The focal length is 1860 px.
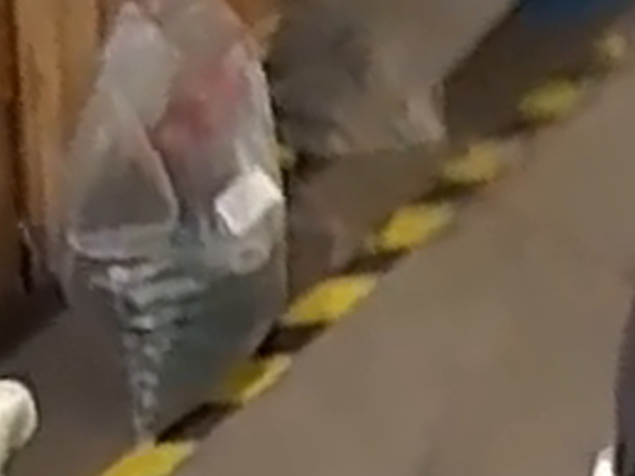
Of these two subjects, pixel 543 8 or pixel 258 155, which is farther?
pixel 543 8

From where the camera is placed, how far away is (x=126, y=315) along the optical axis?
1928 millimetres

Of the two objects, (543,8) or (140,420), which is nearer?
(140,420)

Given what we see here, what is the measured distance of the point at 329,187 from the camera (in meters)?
2.327

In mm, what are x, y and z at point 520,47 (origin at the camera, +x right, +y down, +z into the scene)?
(277, -259, 2567)

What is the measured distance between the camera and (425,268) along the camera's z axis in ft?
7.175

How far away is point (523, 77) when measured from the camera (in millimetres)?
2595

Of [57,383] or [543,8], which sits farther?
[543,8]

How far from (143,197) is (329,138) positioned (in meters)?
0.434

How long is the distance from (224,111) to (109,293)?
230mm

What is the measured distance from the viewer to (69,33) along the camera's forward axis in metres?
1.723

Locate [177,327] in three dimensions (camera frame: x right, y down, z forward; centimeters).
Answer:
(-14.5, 9.3, 193.5)

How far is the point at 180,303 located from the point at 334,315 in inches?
10.30

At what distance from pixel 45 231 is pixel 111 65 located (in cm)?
29.1

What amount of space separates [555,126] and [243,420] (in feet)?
2.371

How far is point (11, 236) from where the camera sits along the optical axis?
198.8cm

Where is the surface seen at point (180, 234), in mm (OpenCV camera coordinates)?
(-142, -4, 1918)

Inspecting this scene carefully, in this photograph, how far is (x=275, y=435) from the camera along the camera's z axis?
6.733 ft

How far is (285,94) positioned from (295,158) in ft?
0.266

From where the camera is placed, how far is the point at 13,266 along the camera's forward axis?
203.1 centimetres

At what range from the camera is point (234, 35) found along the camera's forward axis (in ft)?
6.274
